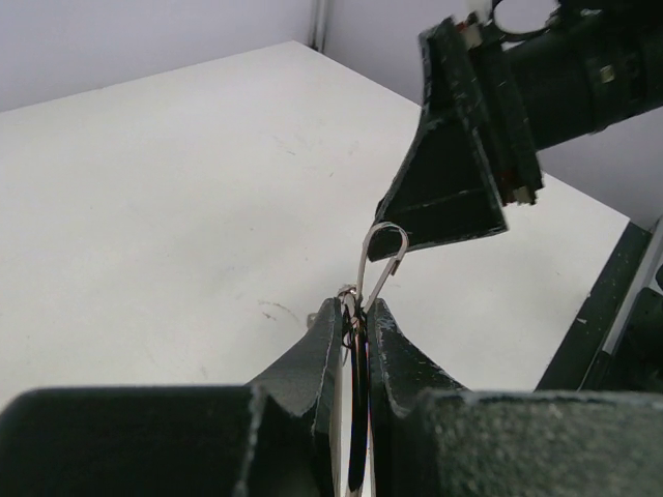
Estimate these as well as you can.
Which is farther away in this picture, point [138, 176] or point [364, 59]? -> point [364, 59]
Which is farther away in this picture, point [656, 349] or point [83, 191]? -> point [83, 191]
Which is farther away in this picture, point [163, 297] or point [161, 39]? -> point [161, 39]
What distance is point [182, 415] from the camera at in cm? -> 3cm
